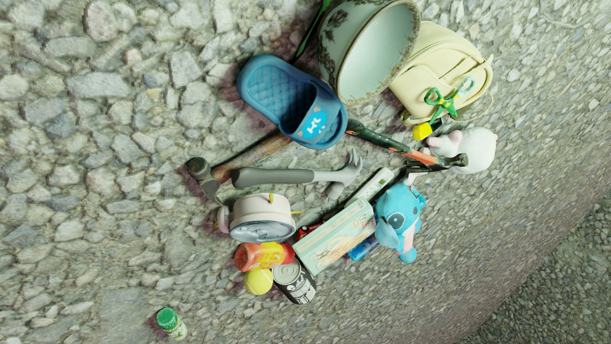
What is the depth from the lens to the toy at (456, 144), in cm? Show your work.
Edge pixels: (420, 150), (497, 137)
Actual span across the view ≈ 18.4 cm
Span in the image = sqrt((497 - 420)^2 + (150 - 137)^2) = 78 px
Focal length ≈ 440 px
Distance = focal length * actual span / span in the image = 440 * 18.4 / 78 = 103.8 cm
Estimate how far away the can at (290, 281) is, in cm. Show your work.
Edge pixels: (281, 264), (308, 301)
Actual span across the view ≈ 11.1 cm
Span in the image = sqrt((308 - 281)^2 + (301 - 264)^2) = 46 px
Distance = focal length * actual span / span in the image = 440 * 11.1 / 46 = 106.2 cm
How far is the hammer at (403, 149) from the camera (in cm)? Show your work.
Edge pixels: (346, 127), (467, 165)
Actual span across the view ≈ 25.8 cm
Span in the image = sqrt((467 - 346)^2 + (165 - 127)^2) = 127 px
Distance = focal length * actual span / span in the image = 440 * 25.8 / 127 = 89.4 cm
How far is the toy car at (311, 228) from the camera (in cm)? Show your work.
Edge pixels: (296, 240), (325, 220)
Actual span across the view ≈ 8.2 cm
Span in the image = sqrt((325 - 296)^2 + (240 - 220)^2) = 35 px
Distance = focal length * actual span / span in the image = 440 * 8.2 / 35 = 103.1 cm
